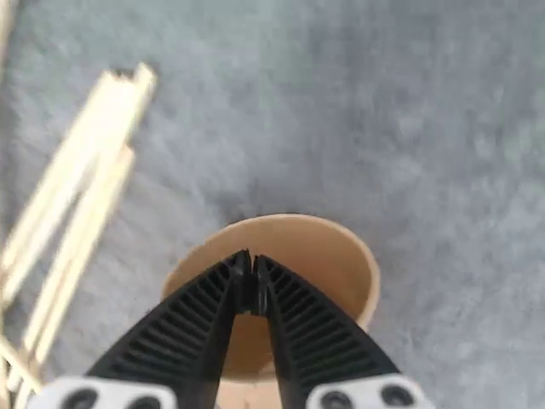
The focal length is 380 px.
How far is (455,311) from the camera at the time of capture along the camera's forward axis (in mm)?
185

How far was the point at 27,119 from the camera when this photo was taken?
152 mm

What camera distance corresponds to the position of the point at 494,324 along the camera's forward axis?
0.19 metres

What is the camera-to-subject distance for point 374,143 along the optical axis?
0.15 m

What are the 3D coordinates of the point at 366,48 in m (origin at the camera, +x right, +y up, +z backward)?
(0.031, 0.056, -0.139)

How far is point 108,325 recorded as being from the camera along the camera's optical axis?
196mm

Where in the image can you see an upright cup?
(336, 260)

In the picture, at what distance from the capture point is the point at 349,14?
134 mm

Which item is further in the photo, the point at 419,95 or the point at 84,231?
the point at 84,231

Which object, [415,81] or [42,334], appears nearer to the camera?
[415,81]

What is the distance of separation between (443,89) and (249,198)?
87mm

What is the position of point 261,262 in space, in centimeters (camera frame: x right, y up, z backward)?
(-0.7, -1.9, -12.6)

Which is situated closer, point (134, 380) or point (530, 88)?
point (134, 380)

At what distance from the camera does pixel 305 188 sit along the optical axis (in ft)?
0.53

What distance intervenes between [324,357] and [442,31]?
11.7 centimetres

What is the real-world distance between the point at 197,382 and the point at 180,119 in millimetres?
101

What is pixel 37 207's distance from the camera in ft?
0.54

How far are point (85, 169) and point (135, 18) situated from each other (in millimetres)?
63
